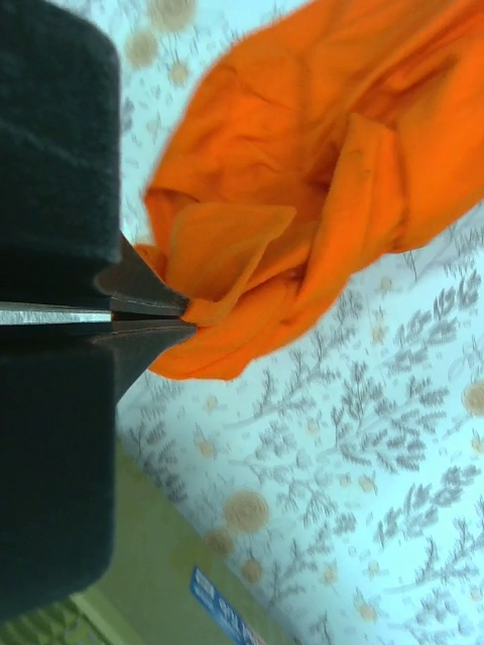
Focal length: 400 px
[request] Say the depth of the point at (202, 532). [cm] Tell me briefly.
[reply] 35.3 centimetres from the camera.
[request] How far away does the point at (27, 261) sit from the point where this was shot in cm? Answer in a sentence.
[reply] Its depth is about 4.0 centimetres.
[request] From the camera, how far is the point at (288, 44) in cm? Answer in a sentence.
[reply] I'd estimate 29.0 centimetres.
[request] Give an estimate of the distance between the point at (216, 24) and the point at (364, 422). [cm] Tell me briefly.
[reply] About 35.4 centimetres.
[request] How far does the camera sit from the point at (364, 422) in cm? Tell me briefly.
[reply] Looks like 33.5 centimetres.
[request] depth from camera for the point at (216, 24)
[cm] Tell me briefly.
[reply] 32.2 centimetres or so.
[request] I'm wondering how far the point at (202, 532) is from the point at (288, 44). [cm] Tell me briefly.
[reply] roughly 40.5 centimetres
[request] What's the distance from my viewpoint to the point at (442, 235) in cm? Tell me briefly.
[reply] Approximately 32.0 centimetres.
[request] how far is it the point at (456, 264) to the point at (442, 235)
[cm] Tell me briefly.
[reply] About 2.7 centimetres, straight-line.
